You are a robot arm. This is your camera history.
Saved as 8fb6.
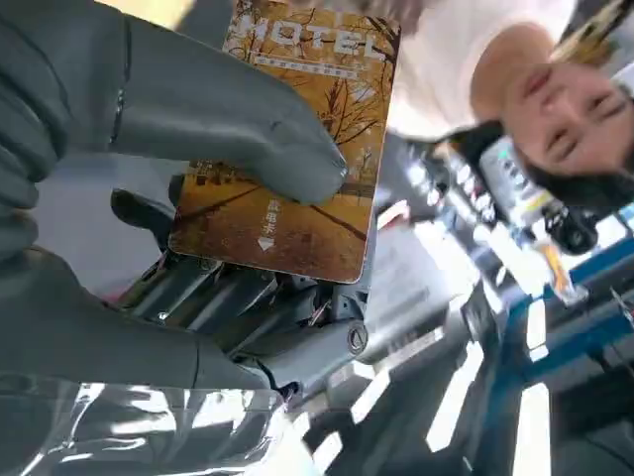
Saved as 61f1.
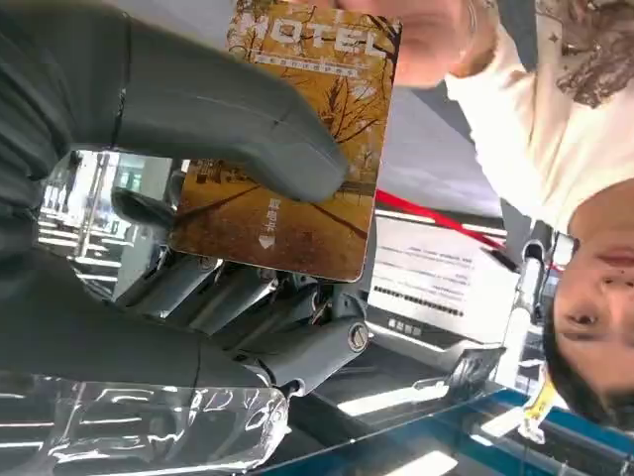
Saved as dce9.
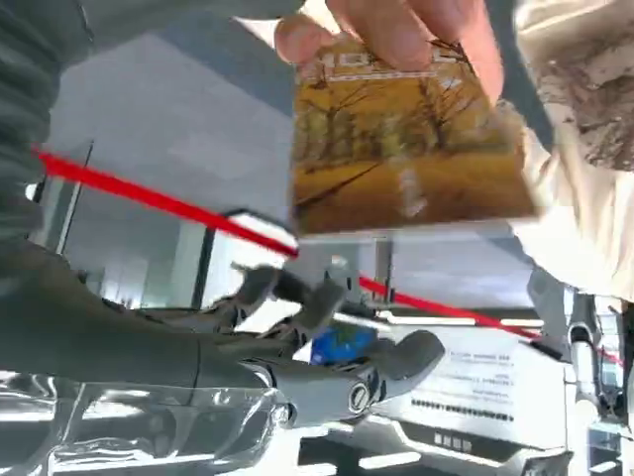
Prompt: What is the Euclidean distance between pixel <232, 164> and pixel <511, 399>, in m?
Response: 5.42 meters.

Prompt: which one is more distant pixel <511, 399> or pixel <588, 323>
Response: Pixel <511, 399>.

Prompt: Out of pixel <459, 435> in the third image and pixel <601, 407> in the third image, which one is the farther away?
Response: Pixel <459, 435> in the third image.

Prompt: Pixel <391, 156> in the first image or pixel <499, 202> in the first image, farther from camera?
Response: Pixel <391, 156> in the first image.

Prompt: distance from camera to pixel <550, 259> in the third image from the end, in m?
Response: 1.71 meters.

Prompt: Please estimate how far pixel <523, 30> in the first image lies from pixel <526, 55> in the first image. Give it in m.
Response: 0.06 meters.

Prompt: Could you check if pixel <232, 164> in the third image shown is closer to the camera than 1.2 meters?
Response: No.

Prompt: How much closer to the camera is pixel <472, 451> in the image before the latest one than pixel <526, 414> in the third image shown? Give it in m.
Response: 2.07 meters.

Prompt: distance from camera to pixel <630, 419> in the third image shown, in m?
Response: 1.45 meters.

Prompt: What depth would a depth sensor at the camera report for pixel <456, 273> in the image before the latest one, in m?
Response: 6.78 meters.

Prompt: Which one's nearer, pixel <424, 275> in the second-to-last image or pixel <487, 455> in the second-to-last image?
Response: Pixel <487, 455> in the second-to-last image.

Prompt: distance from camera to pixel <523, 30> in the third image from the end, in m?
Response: 0.67 meters.

